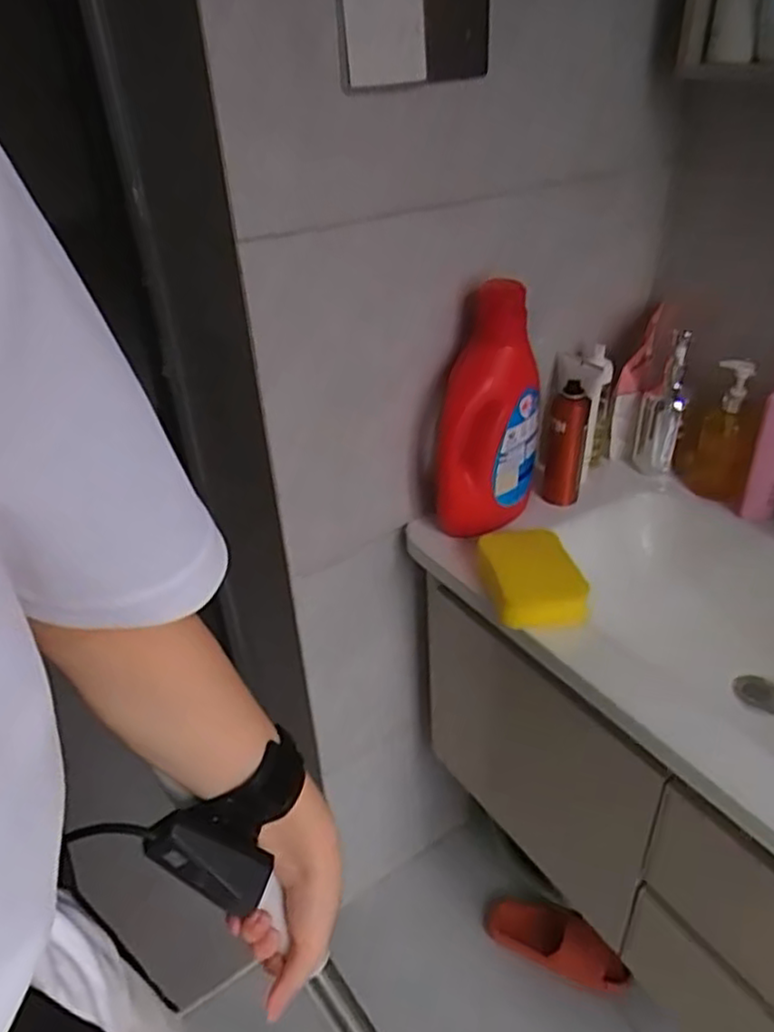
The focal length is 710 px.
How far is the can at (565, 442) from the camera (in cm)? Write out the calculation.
Edges: (573, 379), (556, 506)
Real size ≈ 16.1 cm
Size in pixels = sqrt((573 - 556)^2 + (506 - 379)^2) = 128 px
Depth = focal length * real size / size in pixels = 710 * 16.1 / 128 = 89.3 cm
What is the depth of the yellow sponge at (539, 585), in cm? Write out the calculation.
Edges: (482, 582), (588, 582)
Real size ≈ 11.6 cm
Size in pixels = 588 - 482 = 106 px
Depth = focal length * real size / size in pixels = 710 * 11.6 / 106 = 77.7 cm
